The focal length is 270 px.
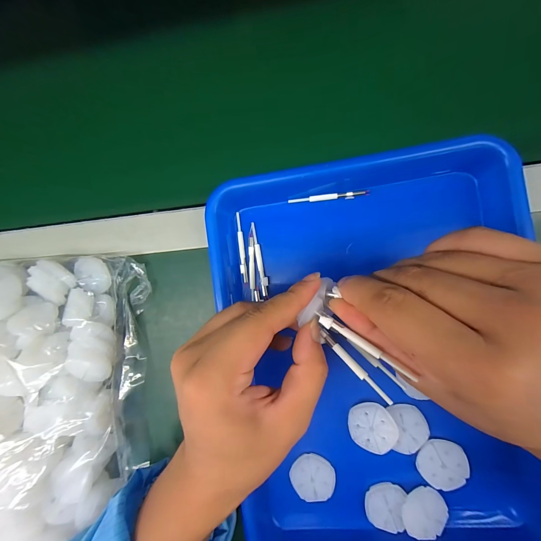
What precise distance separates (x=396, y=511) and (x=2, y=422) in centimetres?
34.7

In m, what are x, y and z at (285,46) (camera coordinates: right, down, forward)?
(0.038, -0.559, 0.682)

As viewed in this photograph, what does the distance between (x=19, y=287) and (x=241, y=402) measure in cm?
26.1

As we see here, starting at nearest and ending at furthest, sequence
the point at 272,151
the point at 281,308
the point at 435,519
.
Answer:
1. the point at 281,308
2. the point at 435,519
3. the point at 272,151

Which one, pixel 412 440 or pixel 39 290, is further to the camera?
pixel 39 290

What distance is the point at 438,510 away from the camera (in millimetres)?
221

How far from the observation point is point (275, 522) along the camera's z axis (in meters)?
0.243

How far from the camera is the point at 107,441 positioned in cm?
25.2

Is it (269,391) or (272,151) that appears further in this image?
(272,151)

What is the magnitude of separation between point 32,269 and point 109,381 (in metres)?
0.128

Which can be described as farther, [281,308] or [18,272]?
[18,272]

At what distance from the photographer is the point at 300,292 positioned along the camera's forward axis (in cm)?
16.2

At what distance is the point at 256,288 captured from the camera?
0.832 ft

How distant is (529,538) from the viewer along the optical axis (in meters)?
0.212

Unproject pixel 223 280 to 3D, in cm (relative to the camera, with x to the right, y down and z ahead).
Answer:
(-4.1, 0.8, 23.8)

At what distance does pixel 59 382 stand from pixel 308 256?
0.259 meters

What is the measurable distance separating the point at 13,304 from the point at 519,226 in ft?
1.430

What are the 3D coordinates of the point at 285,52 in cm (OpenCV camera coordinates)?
(3.8, -54.6, 68.5)

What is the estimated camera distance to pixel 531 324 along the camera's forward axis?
0.334ft

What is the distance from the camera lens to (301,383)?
158mm

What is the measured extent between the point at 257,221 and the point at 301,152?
25.90 inches

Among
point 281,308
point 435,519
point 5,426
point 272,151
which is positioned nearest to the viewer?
point 281,308

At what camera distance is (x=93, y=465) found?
0.244 m
